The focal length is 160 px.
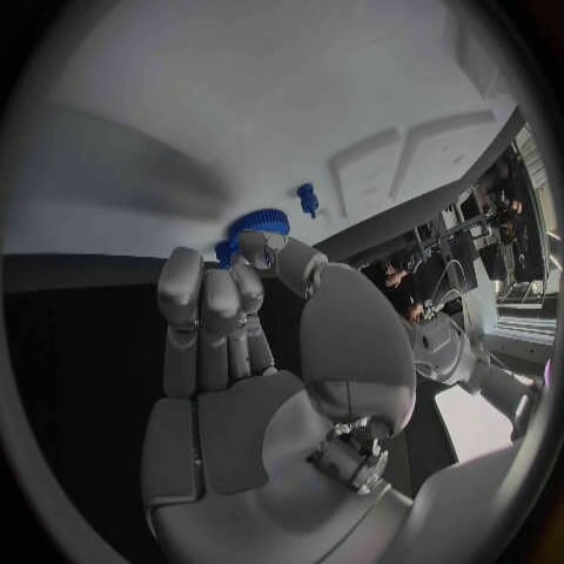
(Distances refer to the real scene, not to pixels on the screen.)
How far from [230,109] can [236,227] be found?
8.9 cm

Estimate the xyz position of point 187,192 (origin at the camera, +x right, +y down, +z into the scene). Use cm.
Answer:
(-5.5, -4.4, 8.2)

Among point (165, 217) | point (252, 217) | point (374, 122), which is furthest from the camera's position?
point (252, 217)

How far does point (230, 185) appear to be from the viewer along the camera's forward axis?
3.63 inches

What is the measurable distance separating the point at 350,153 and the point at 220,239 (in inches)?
5.11

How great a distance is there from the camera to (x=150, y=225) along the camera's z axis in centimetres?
9.0

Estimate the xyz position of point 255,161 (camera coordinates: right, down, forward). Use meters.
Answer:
(-0.012, -0.055, 0.081)

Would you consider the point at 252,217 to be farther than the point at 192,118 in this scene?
Yes

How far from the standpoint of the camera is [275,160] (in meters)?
0.09

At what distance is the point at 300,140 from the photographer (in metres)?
0.07

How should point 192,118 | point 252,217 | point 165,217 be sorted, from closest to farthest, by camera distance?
point 192,118, point 165,217, point 252,217

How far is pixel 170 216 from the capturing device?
0.307 ft

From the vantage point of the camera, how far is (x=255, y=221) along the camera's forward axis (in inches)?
4.97

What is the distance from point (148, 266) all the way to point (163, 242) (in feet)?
0.19

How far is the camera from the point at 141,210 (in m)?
0.07

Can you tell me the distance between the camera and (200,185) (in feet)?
0.27

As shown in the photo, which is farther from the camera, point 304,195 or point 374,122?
point 304,195

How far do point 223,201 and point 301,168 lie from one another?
57 millimetres

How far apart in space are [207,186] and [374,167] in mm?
121

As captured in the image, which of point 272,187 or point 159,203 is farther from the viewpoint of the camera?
point 272,187

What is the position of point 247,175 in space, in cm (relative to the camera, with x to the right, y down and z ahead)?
(-1.8, -5.2, 8.9)

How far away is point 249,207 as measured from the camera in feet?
0.40

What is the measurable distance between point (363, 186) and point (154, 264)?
0.23m
